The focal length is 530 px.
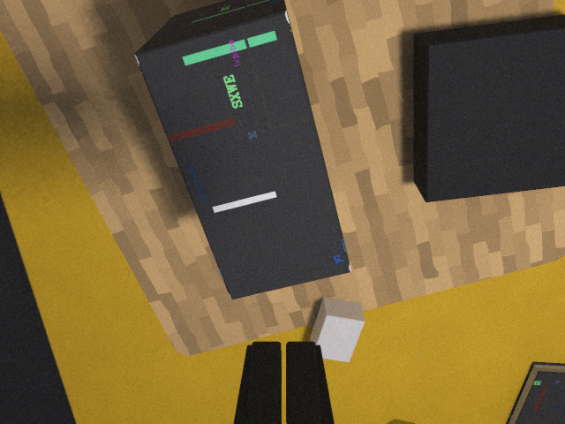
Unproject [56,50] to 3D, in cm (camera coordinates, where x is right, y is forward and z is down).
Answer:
(-12.4, 29.1, -8.8)

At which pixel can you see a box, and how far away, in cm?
(246, 143), 21.6 cm

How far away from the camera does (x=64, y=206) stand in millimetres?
337

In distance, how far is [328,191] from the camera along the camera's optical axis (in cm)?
22.7

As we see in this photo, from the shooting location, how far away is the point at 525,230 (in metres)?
0.354

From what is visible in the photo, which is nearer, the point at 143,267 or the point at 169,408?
the point at 143,267

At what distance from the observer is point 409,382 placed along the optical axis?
417 millimetres

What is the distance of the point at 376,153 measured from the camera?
325 mm

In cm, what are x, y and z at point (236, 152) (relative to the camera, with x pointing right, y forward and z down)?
(-1.9, 21.8, -2.4)

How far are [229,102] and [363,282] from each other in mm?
202

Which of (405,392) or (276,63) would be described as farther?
(405,392)

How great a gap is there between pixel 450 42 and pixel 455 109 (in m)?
0.035

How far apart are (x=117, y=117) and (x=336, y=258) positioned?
0.157m

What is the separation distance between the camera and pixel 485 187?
304mm

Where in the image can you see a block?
[337, 329]

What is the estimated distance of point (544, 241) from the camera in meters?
0.358

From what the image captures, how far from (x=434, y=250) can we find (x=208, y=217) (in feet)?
0.613

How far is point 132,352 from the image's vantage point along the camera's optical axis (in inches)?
15.60

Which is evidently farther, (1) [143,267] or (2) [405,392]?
(2) [405,392]
